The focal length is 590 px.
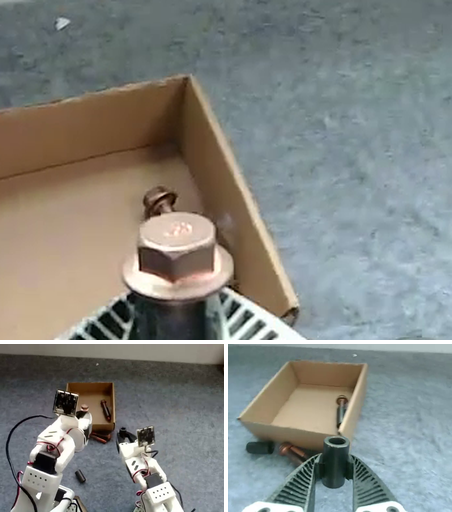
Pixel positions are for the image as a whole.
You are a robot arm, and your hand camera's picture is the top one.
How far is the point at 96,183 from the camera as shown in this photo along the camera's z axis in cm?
34.3

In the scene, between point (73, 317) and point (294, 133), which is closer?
point (73, 317)

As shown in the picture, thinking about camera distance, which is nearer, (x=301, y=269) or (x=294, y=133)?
(x=301, y=269)

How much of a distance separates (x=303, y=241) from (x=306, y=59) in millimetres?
151

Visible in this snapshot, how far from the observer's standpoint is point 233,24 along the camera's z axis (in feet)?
1.46

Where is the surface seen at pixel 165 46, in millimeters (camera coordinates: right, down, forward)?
(-43, -87, 423)

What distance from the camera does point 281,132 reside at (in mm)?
383

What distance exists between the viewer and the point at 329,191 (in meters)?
0.36

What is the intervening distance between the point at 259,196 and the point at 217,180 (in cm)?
4.6

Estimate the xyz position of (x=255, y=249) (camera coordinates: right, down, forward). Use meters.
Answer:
(0.014, 0.038, 0.279)

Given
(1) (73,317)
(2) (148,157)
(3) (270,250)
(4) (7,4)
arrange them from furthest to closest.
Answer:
(4) (7,4) → (2) (148,157) → (1) (73,317) → (3) (270,250)

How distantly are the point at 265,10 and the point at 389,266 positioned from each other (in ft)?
0.73

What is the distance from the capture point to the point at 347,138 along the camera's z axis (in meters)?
0.39

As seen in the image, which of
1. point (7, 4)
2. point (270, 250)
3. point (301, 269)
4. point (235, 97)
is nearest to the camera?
point (270, 250)

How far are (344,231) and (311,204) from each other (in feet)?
0.08

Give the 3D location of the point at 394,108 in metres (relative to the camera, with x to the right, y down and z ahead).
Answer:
(0.112, -0.041, 0.405)

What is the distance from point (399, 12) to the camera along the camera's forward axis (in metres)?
0.47

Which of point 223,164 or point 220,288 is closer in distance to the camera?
point 220,288

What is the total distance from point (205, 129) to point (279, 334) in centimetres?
21.8

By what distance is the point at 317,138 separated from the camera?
38.2 centimetres

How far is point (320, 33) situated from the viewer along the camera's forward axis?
0.45 m

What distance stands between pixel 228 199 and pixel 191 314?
0.19 m

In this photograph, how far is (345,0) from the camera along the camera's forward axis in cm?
47.1
